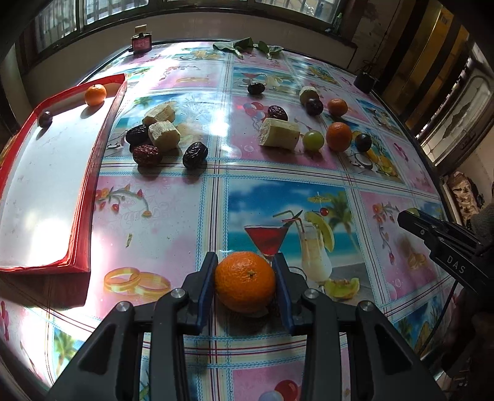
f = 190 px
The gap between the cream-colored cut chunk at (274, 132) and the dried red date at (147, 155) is 9.7cm.
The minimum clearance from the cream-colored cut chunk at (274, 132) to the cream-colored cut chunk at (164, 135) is 8.0cm.
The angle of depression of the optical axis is 58 deg.
